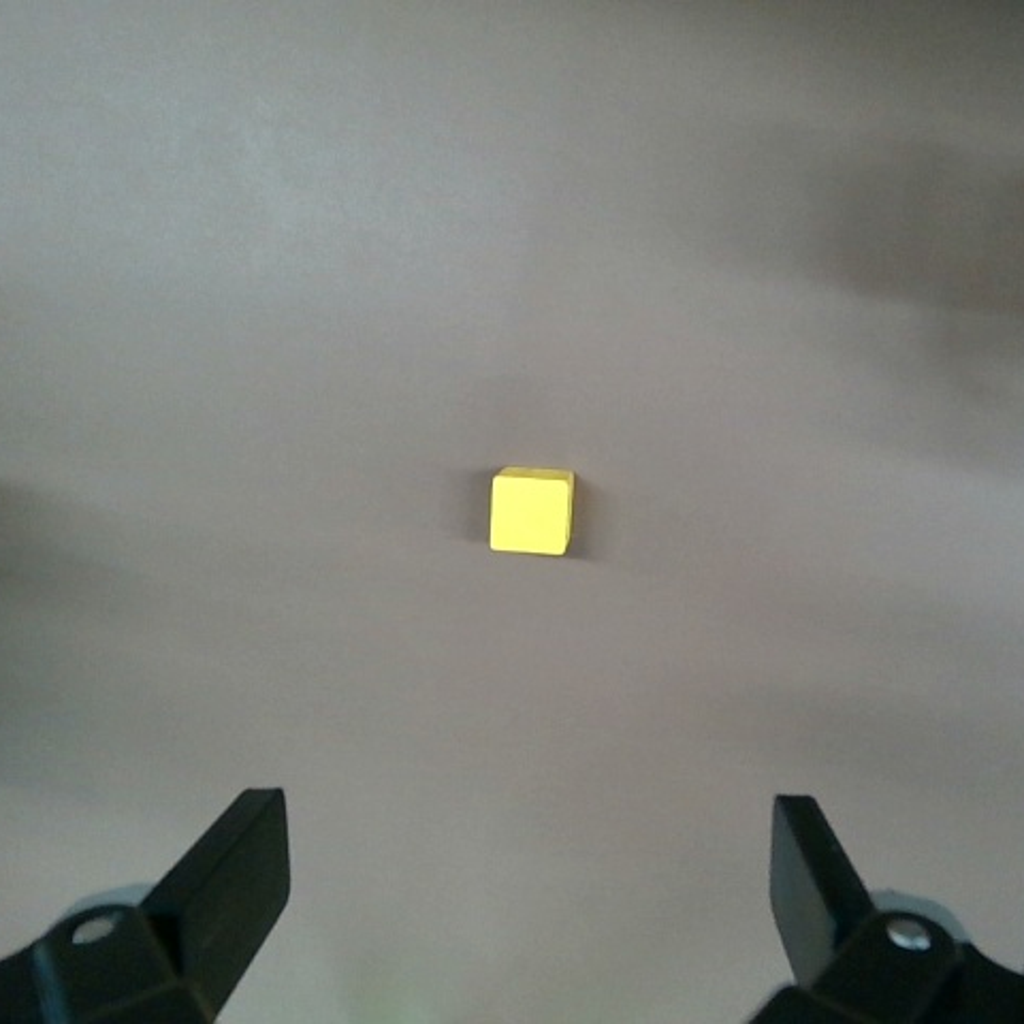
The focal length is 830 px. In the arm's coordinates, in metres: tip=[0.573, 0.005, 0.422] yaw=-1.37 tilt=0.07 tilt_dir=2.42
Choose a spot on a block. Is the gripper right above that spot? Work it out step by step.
Block: at (534, 515)
Spot straight below the gripper: (605, 503)
Error right in the image: about -0.044 m
Error up in the image: about 0.001 m
Image right, in the arm's axes = (cos(yaw), sin(yaw)) = (cos(-1.37), sin(-1.37)) = (0.199, -0.980)
Image up, in the arm's axes = (-sin(yaw), cos(yaw)) = (0.980, 0.199)
Move = error right * image right + error up * image up = -0.044 * (0.199, -0.980) + 0.001 * (0.980, 0.199) = (-0.008, 0.043) m
Goal = tip + move = (0.573, 0.005) + (-0.008, 0.043) = (0.565, 0.048) m
Distance to move = sqrt((-0.008)^2 + 0.043^2) = 0.044 m
Lined up (within 0.02 m)? 0.044 >= 0.02, so no
